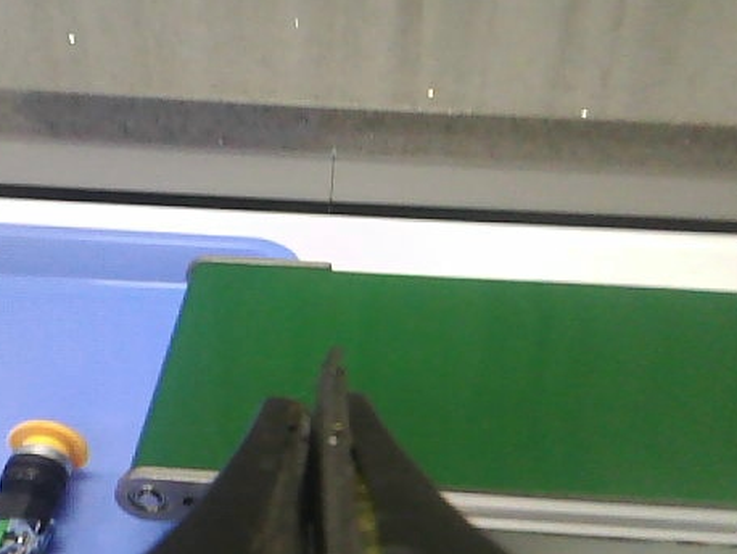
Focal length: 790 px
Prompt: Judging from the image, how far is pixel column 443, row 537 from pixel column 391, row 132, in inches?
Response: 20.5 inches

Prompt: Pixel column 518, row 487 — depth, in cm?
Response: 32.5 centimeters

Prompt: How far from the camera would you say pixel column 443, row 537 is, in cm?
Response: 7.8 centimeters

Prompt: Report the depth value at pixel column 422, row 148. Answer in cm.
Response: 59.1 centimeters

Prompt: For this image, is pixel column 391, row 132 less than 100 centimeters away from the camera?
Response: Yes

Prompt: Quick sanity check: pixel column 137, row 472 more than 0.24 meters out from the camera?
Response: Yes

